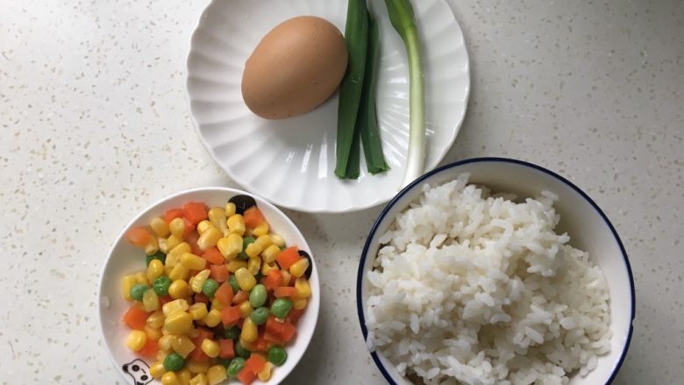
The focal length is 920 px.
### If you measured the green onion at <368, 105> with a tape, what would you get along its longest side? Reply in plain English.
The length of the green onion at <368, 105> is about 8.1 cm.

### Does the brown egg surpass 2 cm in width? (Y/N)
Y.

